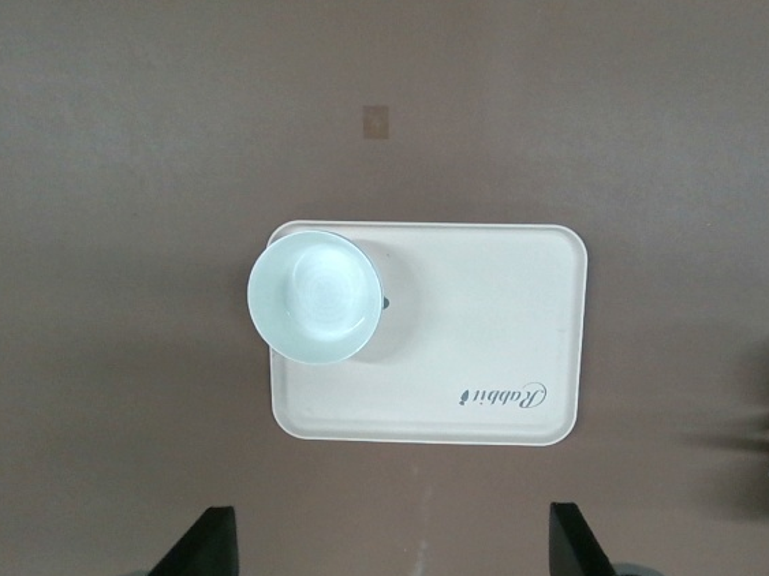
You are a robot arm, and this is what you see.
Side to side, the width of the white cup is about 0.12 meters.
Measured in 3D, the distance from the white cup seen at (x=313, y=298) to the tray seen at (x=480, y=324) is 0.16 meters.
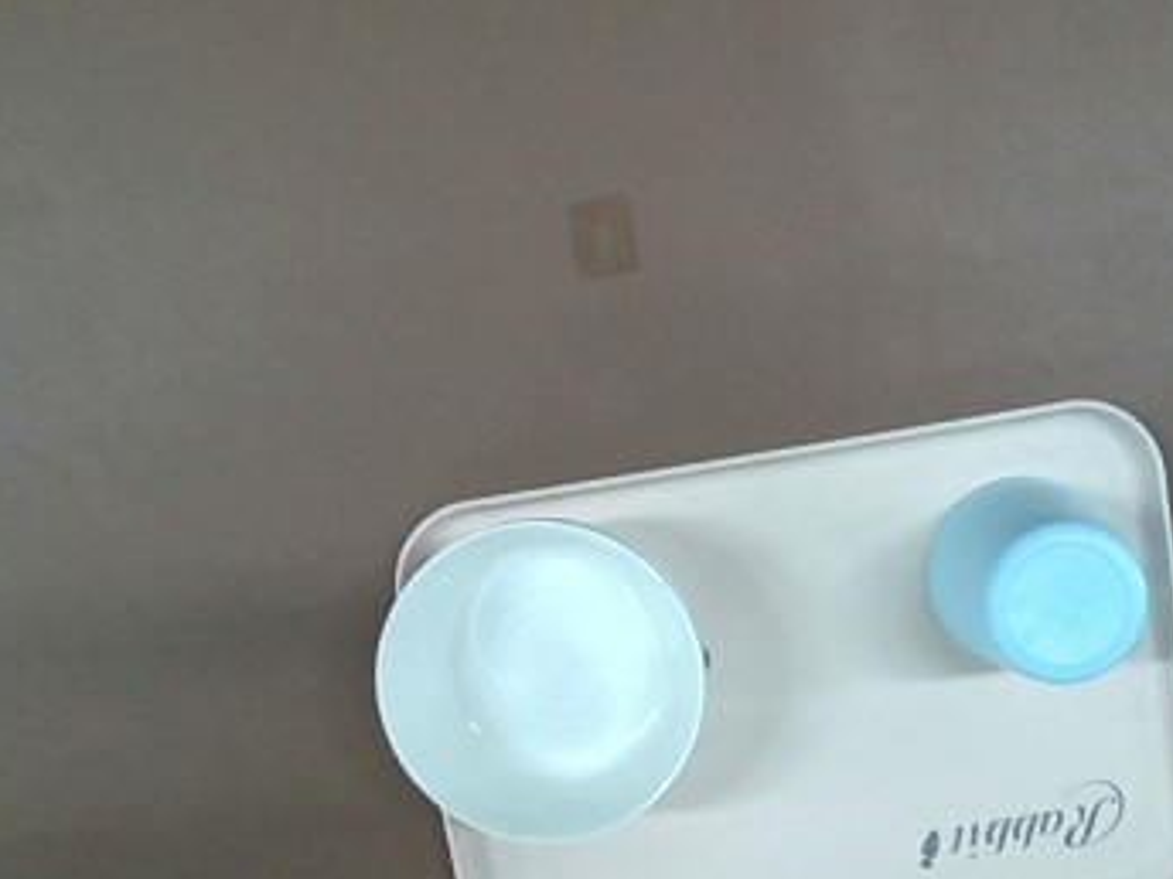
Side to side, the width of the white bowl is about 0.12 meters.
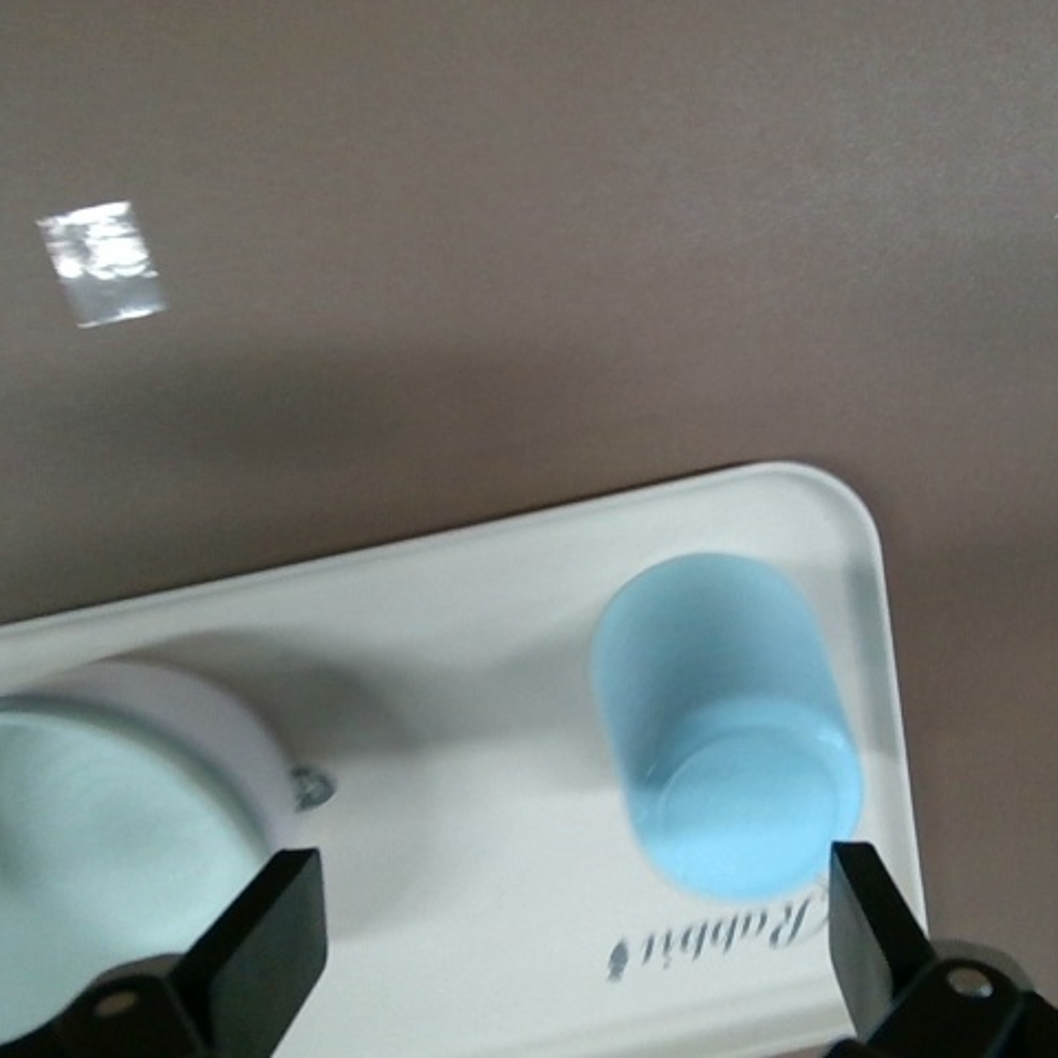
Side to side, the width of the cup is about 0.06 meters.
